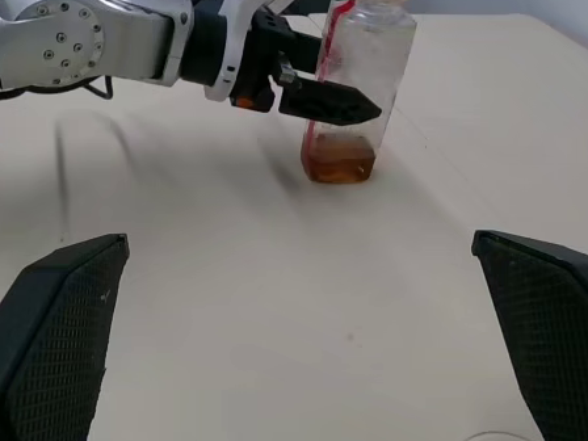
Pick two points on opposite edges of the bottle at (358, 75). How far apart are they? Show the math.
True span ≈ 6.2 cm
Edge pixels: (318, 65), (398, 85)
Span in the image = √((398 - 318)² + (85 - 65)²) = 82 px
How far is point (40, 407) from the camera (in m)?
0.06
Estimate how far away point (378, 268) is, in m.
0.35
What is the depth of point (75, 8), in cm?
29.7
